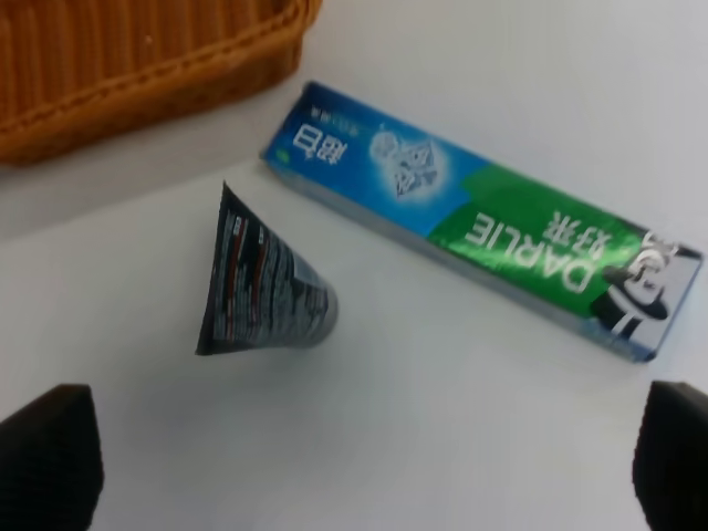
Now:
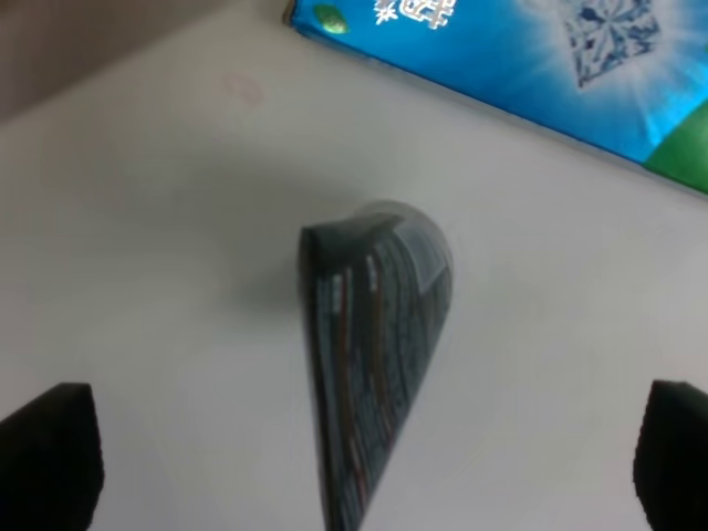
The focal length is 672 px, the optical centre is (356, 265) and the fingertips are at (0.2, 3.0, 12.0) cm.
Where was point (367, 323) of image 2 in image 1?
[253, 257]
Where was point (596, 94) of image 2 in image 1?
[406, 201]
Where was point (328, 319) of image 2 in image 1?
[230, 233]
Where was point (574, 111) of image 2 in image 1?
[394, 208]
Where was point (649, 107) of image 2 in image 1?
[431, 210]
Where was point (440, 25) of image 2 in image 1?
[334, 164]
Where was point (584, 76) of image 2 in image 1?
[400, 192]
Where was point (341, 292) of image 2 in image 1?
[240, 227]
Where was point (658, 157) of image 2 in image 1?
[434, 234]
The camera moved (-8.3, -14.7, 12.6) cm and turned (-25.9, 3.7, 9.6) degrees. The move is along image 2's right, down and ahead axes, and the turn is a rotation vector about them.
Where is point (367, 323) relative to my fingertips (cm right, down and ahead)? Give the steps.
In image 1: (253, 257)
Lens distortion: small
With the camera's turn undone = (253, 257) rotated by (25.9, -3.7, -9.6) degrees = (166, -47)
Parallax in y = -47 - 323 = -370 px
Pixels from centre = -47 - 265 = -312 px
Depth = (focal length × move down - pixels from centre × move ahead) / parallax = (672 × (-14.7) - (-312) × 12.6) / (-370) = (-9878.4 - (-3931.2)) / (-370) = -5947.2 / (-370) = 16.1 cm
Right of the camera = (x - centre x) × depth / focal length = (367 - 356) × 16.1 / 672 = 0.3 cm
Down from the camera = (y - centre y) × depth / focal length = (323 - 265) × 16.1 / 672 = 1.4 cm
From the fingertips = (right, down, depth) - fingertips = (0.3, 1.4, 16.1) - (0.2, 3.0, 12.0) = (0.1, -1.6, 4.1) cm
Between the fingers? no
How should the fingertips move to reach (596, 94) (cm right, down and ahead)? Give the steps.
In image 1: (406, 201)
Lens distortion: small
With the camera's turn undone = (406, 201) rotated by (25.9, -3.7, -9.6) degrees = (325, -148)
Parallax in x = 325 - 596 = -271 px
Pixels from centre = 325 - 356 = -31 px
Depth = (focal length × move right - pixels from centre × move ahead) / parallax = (672 × (-8.3) - (-31) × 12.6) / (-271) = (-5577.6 - (-390.6)) / (-271) = -5187 / (-271) = 19.1 cm
Right of the camera = (x - centre x) × depth / focal length = (596 - 356) × 19.1 / 672 = 6.8 cm
Down from the camera = (y - centre y) × depth / focal length = (94 - 265) × 19.1 / 672 = -4.9 cm
From the fingertips = (right, down, depth) - fingertips = (6.8, -4.9, 19.1) - (0.2, 3.0, 12.0) = (6.6, -7.9, 7.1) cm
Between the fingers? no
